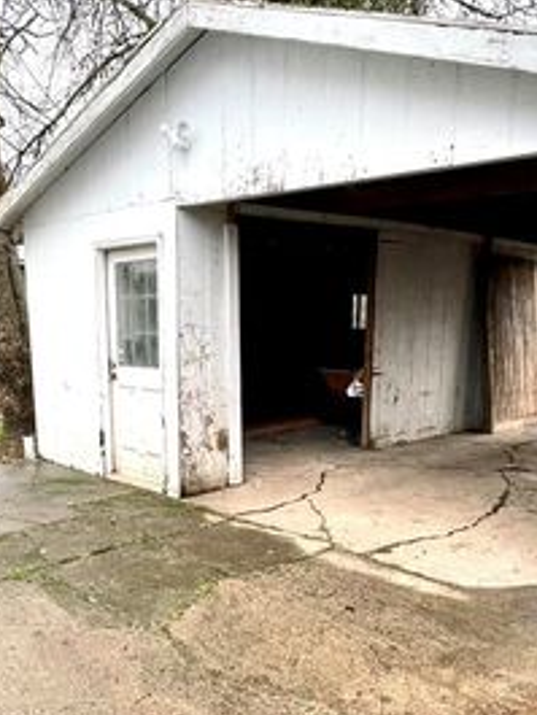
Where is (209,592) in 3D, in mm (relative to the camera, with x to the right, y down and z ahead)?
(-346, 1365, 4039)

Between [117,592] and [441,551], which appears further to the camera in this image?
[441,551]

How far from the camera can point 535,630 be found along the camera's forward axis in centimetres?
368

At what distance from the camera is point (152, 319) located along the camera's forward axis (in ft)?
20.7

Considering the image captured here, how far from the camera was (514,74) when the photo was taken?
394cm

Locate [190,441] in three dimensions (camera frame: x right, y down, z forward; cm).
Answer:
(-68, 74, 616)

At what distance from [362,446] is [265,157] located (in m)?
4.16

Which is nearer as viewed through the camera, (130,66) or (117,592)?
(117,592)

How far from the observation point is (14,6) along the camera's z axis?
8.75m

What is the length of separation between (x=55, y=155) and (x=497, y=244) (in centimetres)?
579

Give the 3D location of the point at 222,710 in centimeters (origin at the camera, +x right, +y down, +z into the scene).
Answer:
(-19, 146, 282)

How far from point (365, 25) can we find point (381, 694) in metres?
3.46

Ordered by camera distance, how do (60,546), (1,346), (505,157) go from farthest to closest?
(1,346) → (60,546) → (505,157)

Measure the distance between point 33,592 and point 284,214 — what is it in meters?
4.34

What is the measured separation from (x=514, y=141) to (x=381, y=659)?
2660mm

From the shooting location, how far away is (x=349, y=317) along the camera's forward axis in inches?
444

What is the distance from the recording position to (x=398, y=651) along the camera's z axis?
337cm

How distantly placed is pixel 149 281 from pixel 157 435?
52.2 inches

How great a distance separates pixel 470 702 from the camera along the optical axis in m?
2.94

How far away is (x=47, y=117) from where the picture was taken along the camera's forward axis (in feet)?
31.1

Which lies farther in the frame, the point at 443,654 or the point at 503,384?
the point at 503,384

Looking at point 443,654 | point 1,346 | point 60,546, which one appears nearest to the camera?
point 443,654

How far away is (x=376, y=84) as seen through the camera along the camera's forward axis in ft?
14.9
